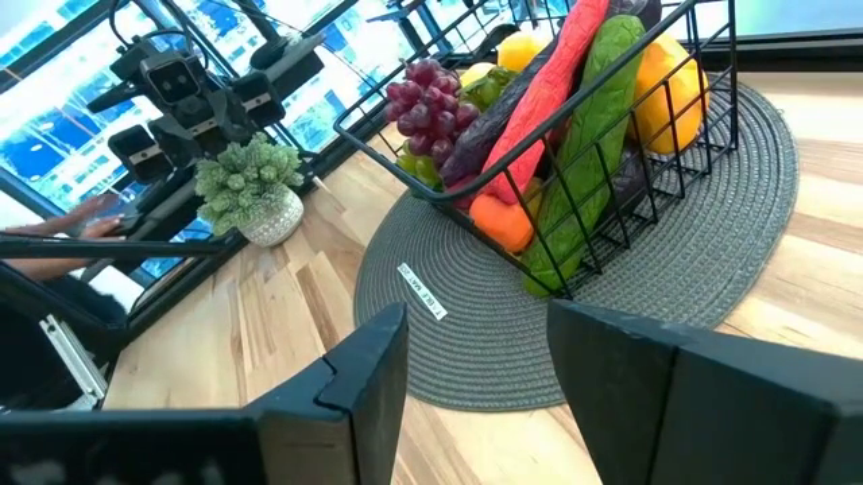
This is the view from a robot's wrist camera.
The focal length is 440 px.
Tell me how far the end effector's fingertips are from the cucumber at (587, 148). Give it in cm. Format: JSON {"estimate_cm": 15.8}
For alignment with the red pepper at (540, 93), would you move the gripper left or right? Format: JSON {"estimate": "right"}
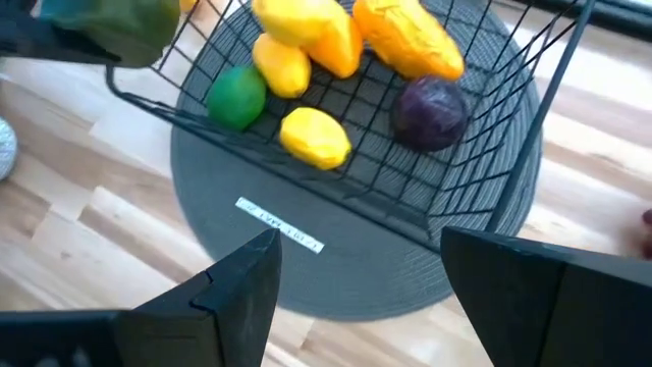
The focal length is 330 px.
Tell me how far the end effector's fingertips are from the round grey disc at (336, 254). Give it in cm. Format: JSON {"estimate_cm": 20.9}
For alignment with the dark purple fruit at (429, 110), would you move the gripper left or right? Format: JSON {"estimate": "right"}
